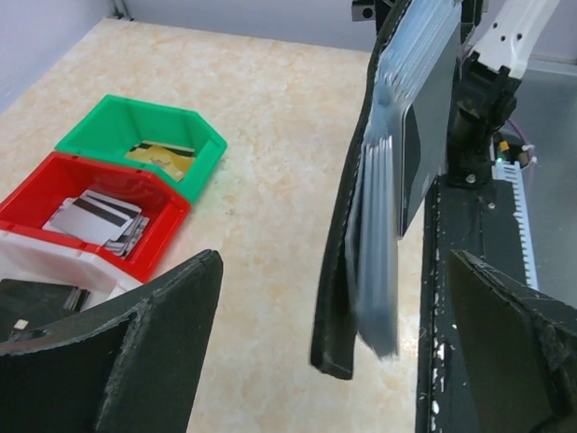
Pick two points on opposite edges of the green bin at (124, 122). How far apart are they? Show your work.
True size ≈ 18.5 cm
Opposite edges: (86, 115), (215, 166)
Size in pixels = √((215 - 86)² + (166 - 115)²) = 139 px
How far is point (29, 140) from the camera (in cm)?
62.6
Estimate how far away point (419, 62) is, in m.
0.132
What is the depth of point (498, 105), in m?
0.552
